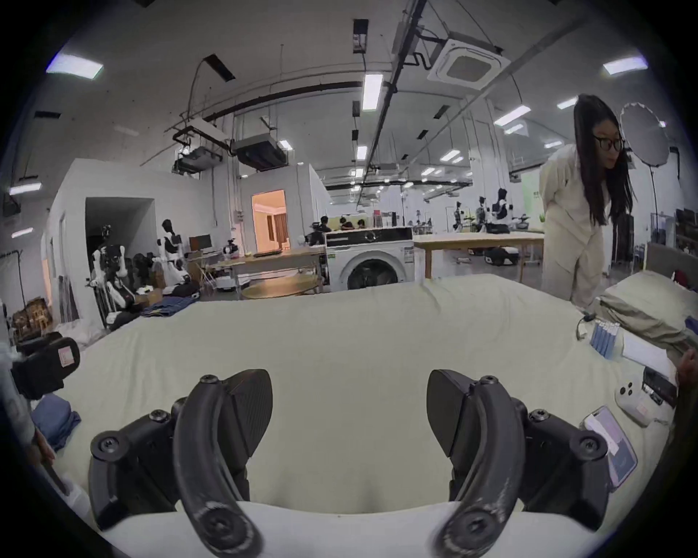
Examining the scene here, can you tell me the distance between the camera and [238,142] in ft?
13.29

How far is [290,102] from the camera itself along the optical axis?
4.69 metres

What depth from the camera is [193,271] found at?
3.74 m

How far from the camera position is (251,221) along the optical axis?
6.00 metres

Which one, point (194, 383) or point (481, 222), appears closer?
point (194, 383)

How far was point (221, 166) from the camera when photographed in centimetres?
486.4

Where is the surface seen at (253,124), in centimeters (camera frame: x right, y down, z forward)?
(-335.4, -545.6, 542.0)

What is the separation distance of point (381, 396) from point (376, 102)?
4.64m

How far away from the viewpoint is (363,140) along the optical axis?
24.413ft

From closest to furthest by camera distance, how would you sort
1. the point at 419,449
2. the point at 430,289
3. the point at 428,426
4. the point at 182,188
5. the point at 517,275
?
the point at 419,449, the point at 428,426, the point at 430,289, the point at 517,275, the point at 182,188

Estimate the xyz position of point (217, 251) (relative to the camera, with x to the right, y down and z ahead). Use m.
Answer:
(-3.594, -0.754, 4.900)

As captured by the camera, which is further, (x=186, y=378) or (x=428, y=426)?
(x=186, y=378)

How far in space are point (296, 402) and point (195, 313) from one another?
2.634ft

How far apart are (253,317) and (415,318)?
0.58 meters

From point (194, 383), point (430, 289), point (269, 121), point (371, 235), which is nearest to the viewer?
point (194, 383)

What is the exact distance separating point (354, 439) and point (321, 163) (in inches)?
361.64

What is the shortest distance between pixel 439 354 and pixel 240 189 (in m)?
7.15

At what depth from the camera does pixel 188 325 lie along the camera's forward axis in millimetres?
656

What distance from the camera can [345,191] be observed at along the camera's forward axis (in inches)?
306.18

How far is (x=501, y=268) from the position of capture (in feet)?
10.60

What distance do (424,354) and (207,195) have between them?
6958 mm

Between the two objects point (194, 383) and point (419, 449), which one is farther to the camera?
point (194, 383)

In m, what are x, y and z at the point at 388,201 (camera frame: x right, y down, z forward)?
(1.527, -3.021, 7.626)
